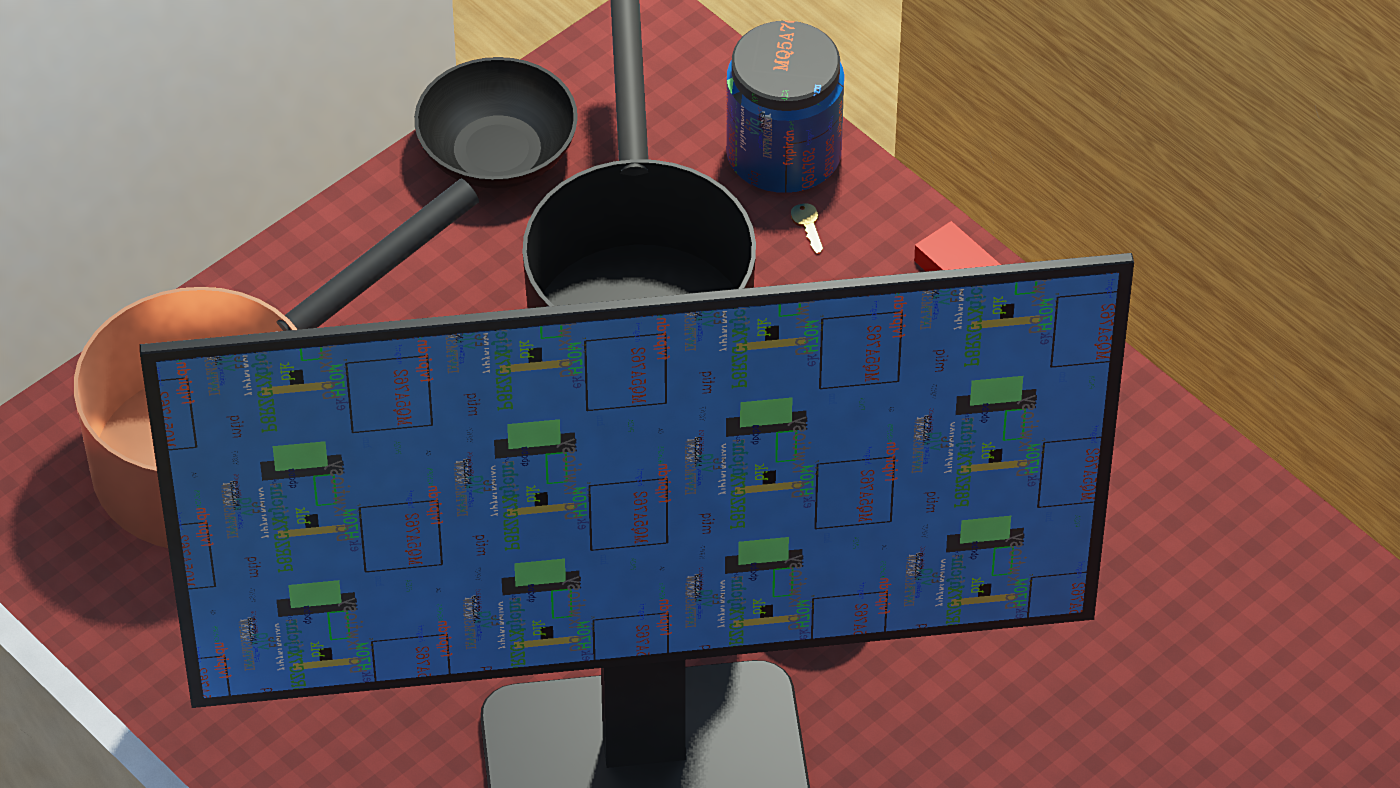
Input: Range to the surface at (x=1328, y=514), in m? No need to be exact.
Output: about 3.4 metres
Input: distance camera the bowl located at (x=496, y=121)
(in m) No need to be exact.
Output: about 3.7 metres
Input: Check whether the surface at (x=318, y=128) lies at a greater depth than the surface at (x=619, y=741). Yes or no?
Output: yes
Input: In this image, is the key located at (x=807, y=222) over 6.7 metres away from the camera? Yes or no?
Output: no
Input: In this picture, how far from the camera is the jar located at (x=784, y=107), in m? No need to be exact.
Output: about 3.5 metres
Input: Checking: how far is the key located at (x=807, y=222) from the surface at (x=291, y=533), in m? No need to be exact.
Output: about 0.7 metres
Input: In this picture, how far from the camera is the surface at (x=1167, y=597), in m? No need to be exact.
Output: about 3.4 metres
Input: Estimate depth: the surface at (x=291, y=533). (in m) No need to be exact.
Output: about 3.0 metres
